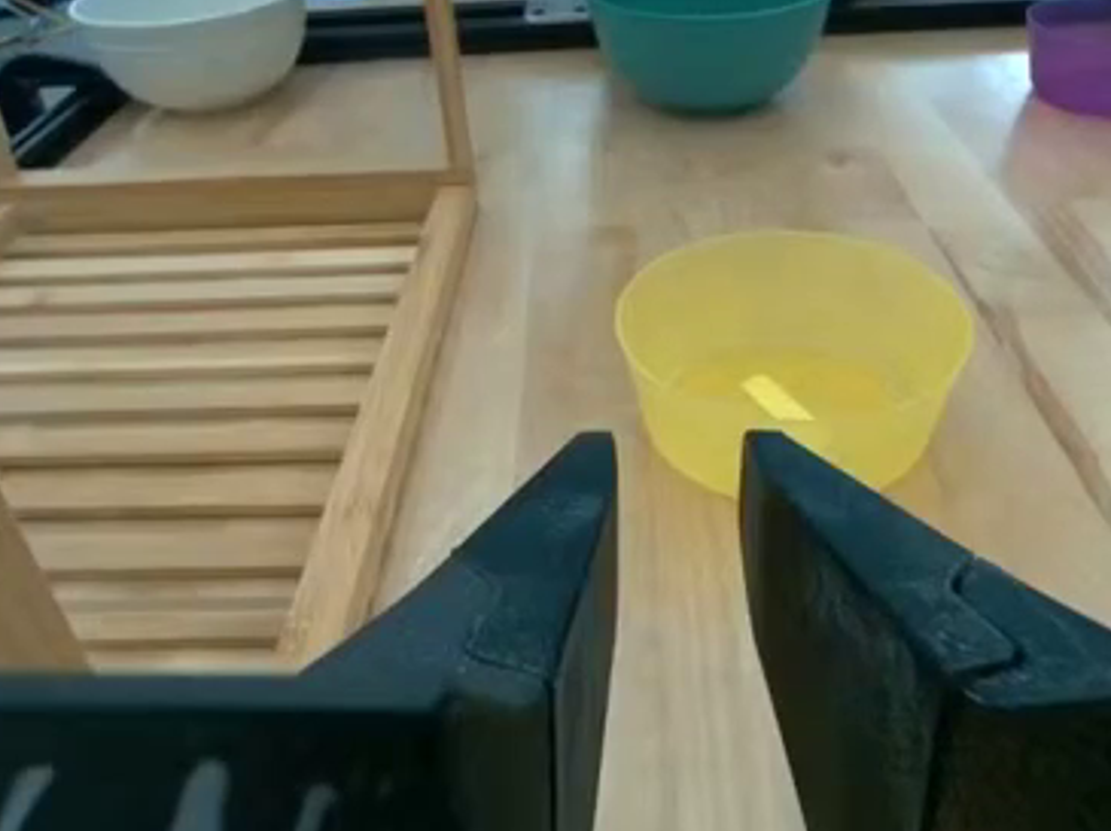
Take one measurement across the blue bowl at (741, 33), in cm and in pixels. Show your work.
Physical size ≈ 12.9 cm
Edges: (598, 33), (820, 33)
Size in the image = 820 - 598 = 222 px
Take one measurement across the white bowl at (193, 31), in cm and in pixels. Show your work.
Physical size ≈ 12.9 cm
Edges: (94, 51), (302, 25)
Size in the image = √((302 - 94)² + (51 - 25)²) = 210 px
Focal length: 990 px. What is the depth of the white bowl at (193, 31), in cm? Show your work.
Depth = focal length · physical size / size in the image = 990 · 12.9 / 210 = 60.8 cm
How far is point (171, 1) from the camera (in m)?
0.687
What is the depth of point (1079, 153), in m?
0.528
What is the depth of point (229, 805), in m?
0.035
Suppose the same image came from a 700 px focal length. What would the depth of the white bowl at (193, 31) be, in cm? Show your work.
Depth = focal length · physical size / size in the image = 700 · 12.9 / 210 = 43.0 cm
